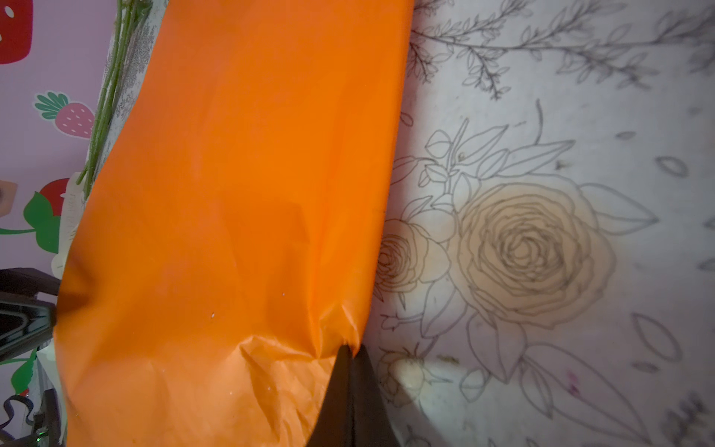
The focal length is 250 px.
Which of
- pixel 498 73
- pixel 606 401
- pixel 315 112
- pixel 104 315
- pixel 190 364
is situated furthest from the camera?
pixel 104 315

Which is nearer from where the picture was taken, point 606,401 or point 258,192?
point 606,401

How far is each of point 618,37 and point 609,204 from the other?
1.67 inches

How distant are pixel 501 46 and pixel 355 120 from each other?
54 mm

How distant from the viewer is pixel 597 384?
6.1cm

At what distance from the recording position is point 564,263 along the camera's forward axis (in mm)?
67

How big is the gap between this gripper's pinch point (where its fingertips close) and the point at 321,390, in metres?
0.02

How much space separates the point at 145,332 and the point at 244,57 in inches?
6.60

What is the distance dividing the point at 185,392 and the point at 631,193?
19.4cm

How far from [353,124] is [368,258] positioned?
0.05 m

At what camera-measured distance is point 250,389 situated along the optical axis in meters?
0.11

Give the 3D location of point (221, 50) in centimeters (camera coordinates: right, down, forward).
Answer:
(-8.3, -9.9, 15.8)

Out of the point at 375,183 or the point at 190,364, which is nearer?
the point at 375,183

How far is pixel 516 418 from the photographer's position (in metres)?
0.07

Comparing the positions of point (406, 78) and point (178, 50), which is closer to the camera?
point (406, 78)

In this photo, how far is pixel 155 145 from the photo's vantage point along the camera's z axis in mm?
193

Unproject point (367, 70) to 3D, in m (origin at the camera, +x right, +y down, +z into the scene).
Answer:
(0.006, -0.055, 0.101)

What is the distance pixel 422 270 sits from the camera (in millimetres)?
88

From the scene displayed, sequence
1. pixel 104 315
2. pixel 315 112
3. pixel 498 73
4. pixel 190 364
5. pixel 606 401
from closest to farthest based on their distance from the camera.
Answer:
pixel 606 401 < pixel 498 73 < pixel 315 112 < pixel 190 364 < pixel 104 315

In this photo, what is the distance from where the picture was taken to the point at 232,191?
134 mm

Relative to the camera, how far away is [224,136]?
0.477 ft

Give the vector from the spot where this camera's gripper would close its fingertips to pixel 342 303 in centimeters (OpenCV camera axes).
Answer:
(-0.3, -2.1, -0.1)

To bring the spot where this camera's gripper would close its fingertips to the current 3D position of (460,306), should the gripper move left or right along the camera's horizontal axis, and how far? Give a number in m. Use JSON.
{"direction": "right", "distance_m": 0.035}

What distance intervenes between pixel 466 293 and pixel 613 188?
1.78 inches

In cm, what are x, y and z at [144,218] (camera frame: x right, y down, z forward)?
(-15.0, 0.0, 18.0)

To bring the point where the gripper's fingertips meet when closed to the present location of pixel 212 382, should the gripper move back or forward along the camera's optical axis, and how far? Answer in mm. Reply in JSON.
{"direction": "forward", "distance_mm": 28}

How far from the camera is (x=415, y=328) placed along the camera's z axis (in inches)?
3.44
